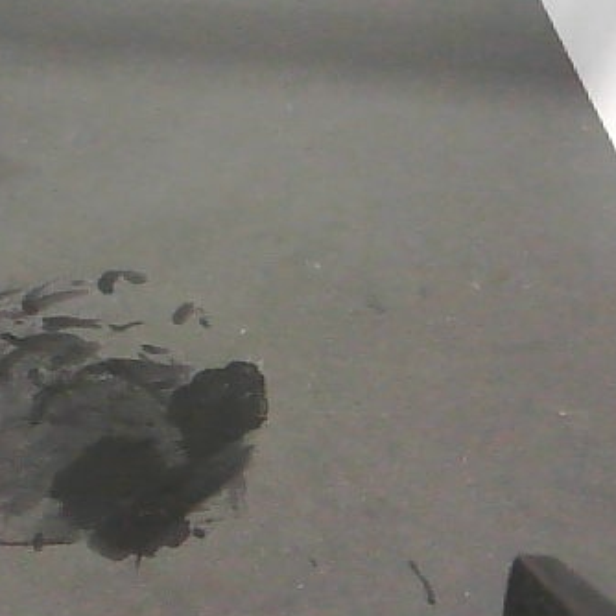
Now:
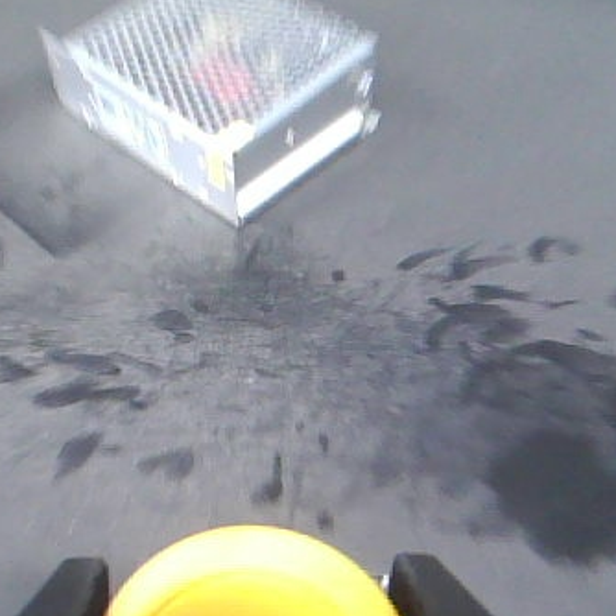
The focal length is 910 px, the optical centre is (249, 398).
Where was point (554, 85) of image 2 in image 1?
[124, 145]
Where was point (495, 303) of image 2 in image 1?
[65, 331]
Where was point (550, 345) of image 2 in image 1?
[117, 362]
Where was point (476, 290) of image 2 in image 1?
[47, 322]
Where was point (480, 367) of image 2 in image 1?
[49, 390]
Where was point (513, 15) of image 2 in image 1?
[88, 90]
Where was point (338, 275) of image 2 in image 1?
out of view
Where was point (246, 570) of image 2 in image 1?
moved
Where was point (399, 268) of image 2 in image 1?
out of view
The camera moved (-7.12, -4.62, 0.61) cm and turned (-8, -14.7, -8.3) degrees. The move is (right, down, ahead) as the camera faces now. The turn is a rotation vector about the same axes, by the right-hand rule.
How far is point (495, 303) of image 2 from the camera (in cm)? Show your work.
Same point in image 1: (65, 331)
Lens distortion: small
Corrected for the turn = (65, 331) rotated by (8, 14.7, 8.3) degrees = (320, 194)
Disparity in x = 320 − 495 = -175 px
Pixels from centre = 320 − 249 = 71 px
Depth = (focal length × move right − pixels from centre × move ahead) ÷ disparity = (910 × (-7.12) − 71 × 0.61) ÷ (-175) = (-6479.2 − 43.31) ÷ (-175) = -6522.51 ÷ (-175) = 37.3 cm
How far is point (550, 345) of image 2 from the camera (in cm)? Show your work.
Same point in image 1: (117, 362)
Lens distortion: small
Corrected for the turn = (117, 362) rotated by (8, 14.7, 8.3) degrees = (367, 231)
Disparity in x = 367 − 550 = -183 px
Pixels from centre = 367 − 249 = 118 px
Depth = (focal length × move right − pixels from centre × move ahead) ÷ disparity = (910 × (-7.12) − 118 × 0.61) ÷ (-183) = (-6479.2 − 71.98) ÷ (-183) = -6551.18 ÷ (-183) = 35.8 cm
